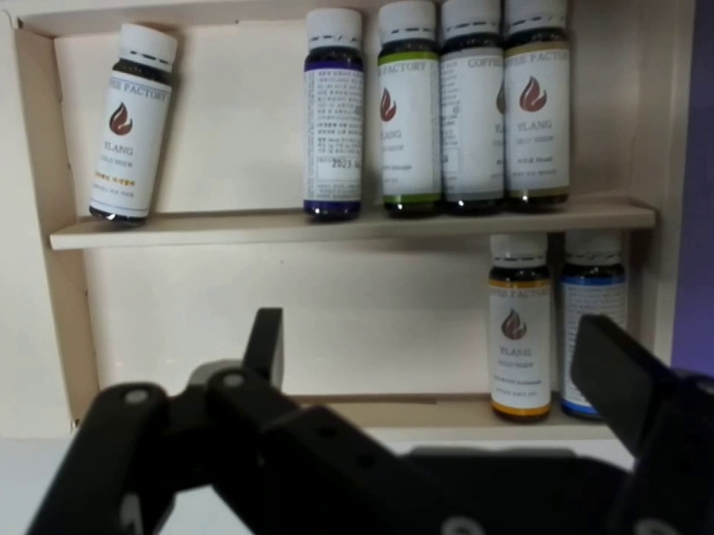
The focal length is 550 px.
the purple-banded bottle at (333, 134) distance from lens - 211mm
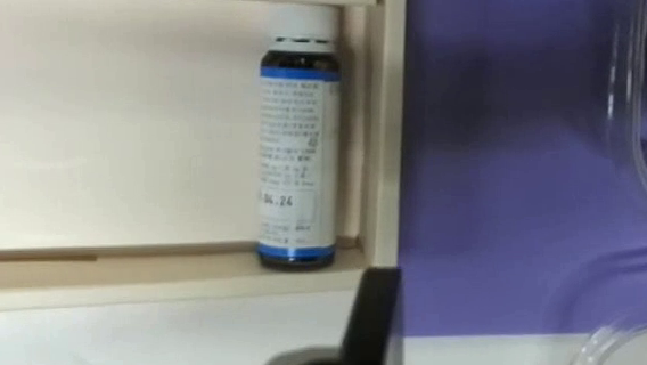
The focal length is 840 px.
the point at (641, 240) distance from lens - 298mm
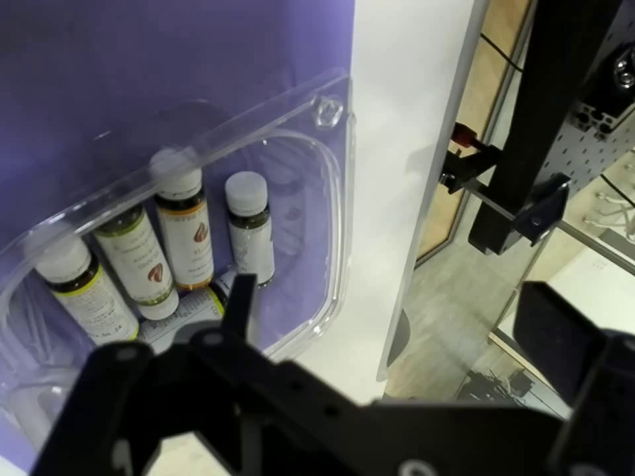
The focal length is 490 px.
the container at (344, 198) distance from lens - 353mm
